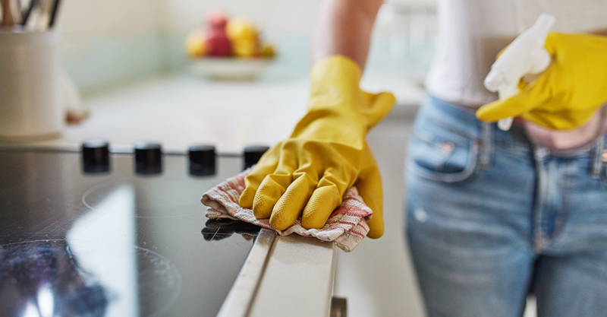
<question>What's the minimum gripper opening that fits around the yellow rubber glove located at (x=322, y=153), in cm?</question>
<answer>10.8 cm</answer>
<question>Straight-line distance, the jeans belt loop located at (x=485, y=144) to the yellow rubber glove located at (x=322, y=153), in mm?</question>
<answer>340 mm</answer>
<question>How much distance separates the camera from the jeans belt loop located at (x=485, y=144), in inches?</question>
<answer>39.7 in</answer>
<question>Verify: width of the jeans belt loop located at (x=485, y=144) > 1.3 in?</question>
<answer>No</answer>
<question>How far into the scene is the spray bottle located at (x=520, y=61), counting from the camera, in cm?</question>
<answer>80.7 cm</answer>
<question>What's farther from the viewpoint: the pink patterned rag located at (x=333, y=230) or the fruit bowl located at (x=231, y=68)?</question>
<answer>The fruit bowl</answer>
